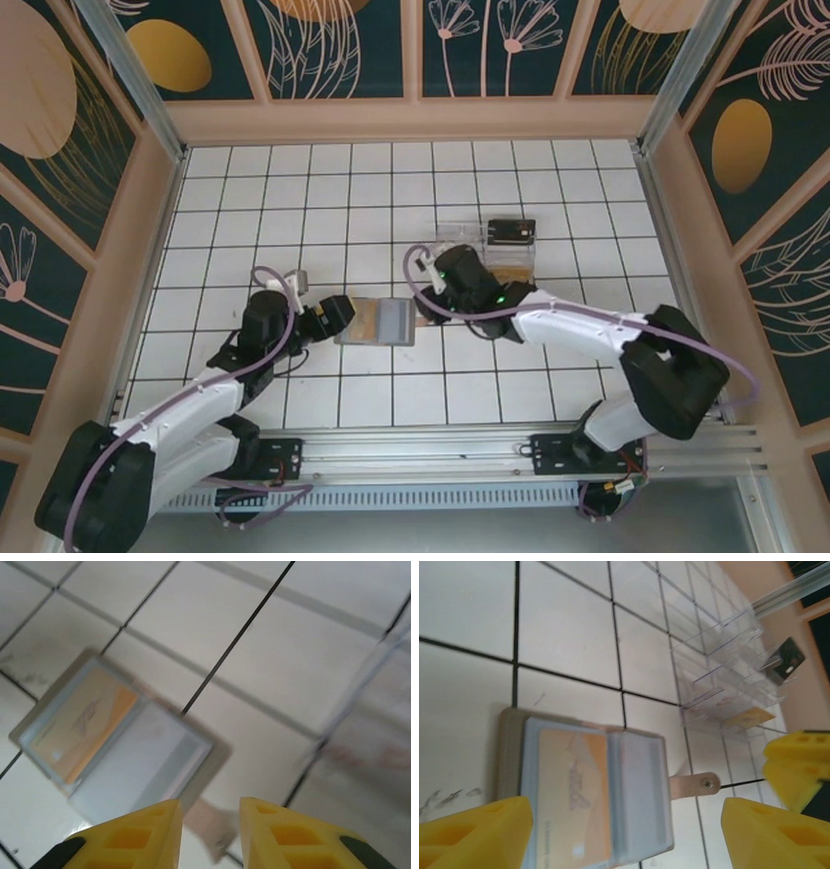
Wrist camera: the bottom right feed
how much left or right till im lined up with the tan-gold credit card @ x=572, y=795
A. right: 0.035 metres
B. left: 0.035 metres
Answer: B. left: 0.035 metres
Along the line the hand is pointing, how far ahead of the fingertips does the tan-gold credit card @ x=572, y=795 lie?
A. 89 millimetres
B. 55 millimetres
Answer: B. 55 millimetres
